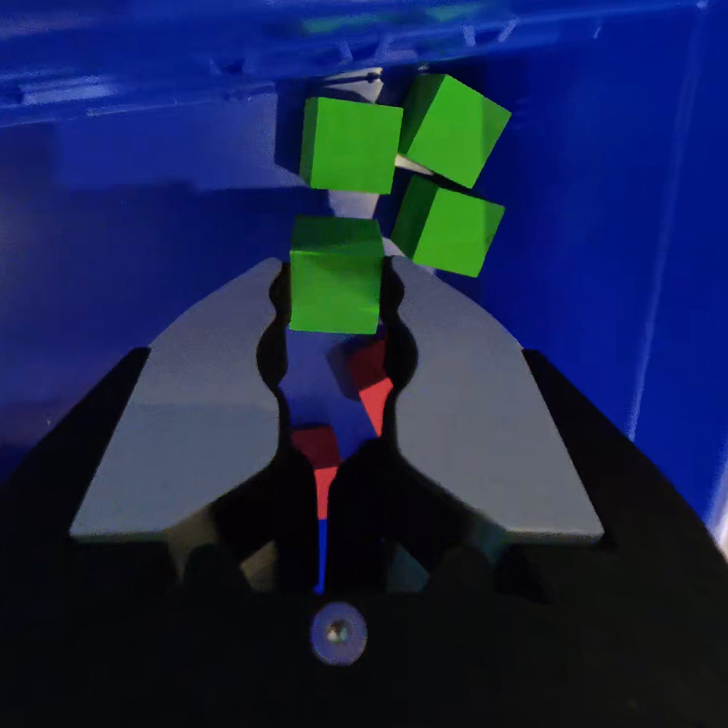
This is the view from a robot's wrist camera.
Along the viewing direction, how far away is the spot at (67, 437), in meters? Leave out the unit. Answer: 0.075
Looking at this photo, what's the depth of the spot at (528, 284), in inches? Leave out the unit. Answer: 6.6
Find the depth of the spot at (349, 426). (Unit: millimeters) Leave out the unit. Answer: 219
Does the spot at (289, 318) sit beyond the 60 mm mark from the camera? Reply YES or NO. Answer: YES
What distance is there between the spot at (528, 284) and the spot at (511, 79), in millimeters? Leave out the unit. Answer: 66
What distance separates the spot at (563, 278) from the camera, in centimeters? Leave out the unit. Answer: 15.1
